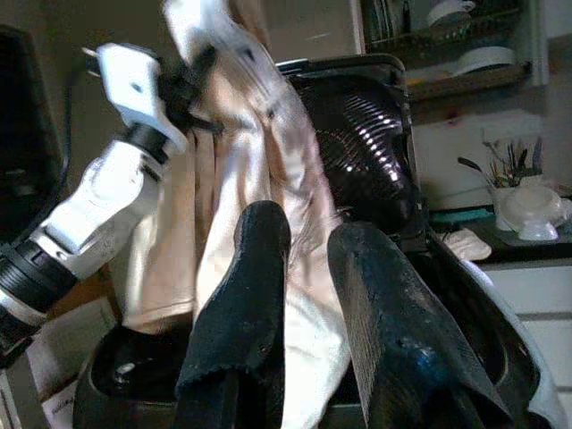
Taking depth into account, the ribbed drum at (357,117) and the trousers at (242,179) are 42.3 centimeters apart.
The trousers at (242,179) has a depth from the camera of 38.2 centimeters.
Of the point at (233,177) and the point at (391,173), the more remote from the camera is the point at (391,173).
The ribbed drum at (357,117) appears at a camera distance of 72.6 centimeters.
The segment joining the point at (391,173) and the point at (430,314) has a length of 65.6 centimeters.
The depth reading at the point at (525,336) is 41.1 centimeters.
